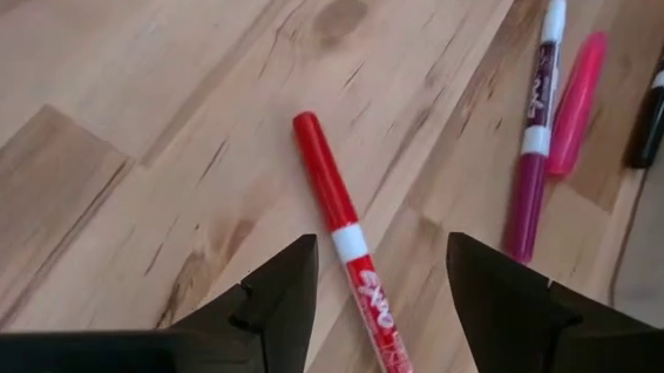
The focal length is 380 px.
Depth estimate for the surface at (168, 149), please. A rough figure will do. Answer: about 144 mm
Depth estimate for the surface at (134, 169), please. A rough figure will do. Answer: about 141 mm
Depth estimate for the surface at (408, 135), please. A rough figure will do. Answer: about 161 mm
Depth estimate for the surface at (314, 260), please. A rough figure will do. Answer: about 96 mm
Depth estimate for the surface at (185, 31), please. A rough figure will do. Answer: about 158 mm
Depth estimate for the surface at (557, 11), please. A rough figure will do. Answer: about 180 mm
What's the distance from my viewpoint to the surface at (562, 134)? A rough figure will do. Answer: about 164 mm
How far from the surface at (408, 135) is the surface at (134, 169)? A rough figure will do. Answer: about 107 mm
